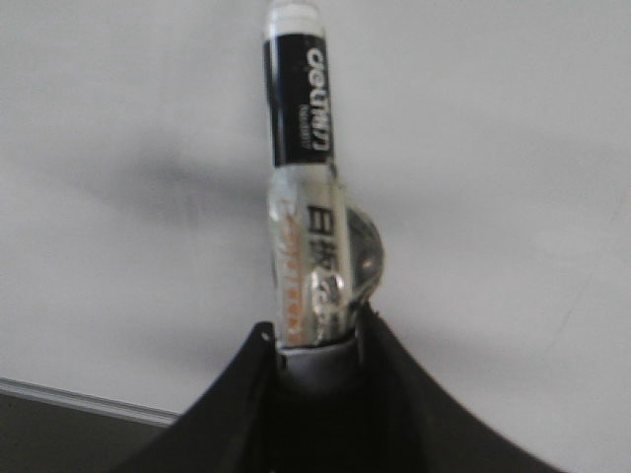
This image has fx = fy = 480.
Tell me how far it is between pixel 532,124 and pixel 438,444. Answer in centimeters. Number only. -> 10.5
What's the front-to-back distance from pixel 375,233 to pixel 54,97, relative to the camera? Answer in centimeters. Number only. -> 3.6
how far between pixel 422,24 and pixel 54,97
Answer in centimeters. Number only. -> 11.8
